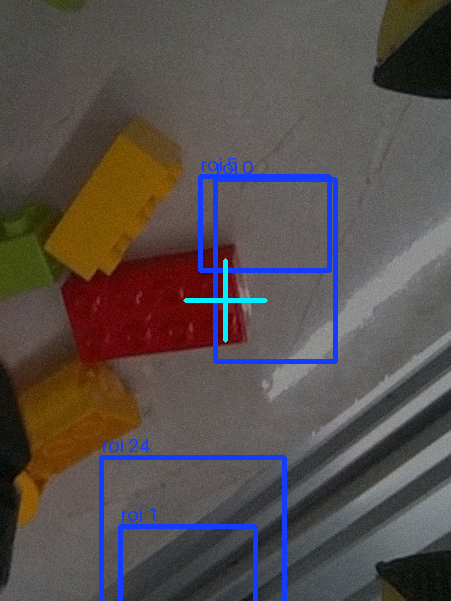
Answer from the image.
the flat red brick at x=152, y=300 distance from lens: 26.2 cm
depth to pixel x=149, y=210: 24.3 cm
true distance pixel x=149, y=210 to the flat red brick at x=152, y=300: 3.5 cm
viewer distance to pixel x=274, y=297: 27.9 cm
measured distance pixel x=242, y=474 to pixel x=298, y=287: 8.8 cm
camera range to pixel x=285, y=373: 29.1 cm
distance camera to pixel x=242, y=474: 31.1 cm
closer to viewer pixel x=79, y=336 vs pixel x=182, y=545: Pixel x=79, y=336
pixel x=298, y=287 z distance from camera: 27.6 cm
